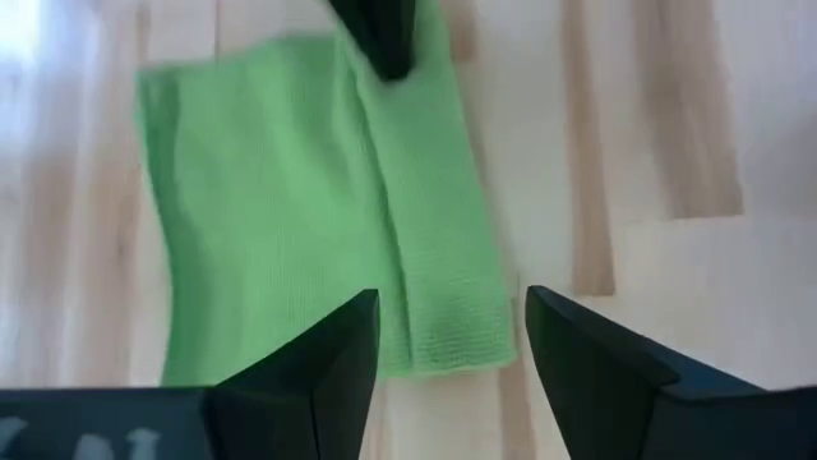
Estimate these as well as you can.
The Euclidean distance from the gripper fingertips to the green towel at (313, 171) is 10.5 centimetres.
